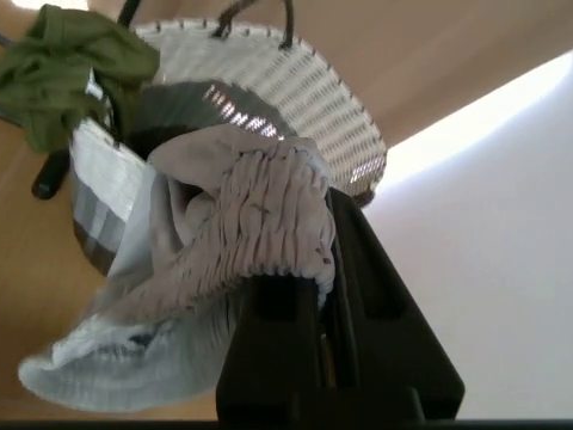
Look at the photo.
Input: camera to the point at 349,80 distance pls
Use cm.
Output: 98.6 centimeters
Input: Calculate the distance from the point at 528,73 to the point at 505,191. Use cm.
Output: 29.2 centimeters
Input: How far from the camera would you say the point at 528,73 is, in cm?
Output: 88.3 centimeters
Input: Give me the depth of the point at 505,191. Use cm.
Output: 83.7 centimeters
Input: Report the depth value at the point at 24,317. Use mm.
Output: 657 millimeters
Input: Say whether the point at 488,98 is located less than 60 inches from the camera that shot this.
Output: Yes
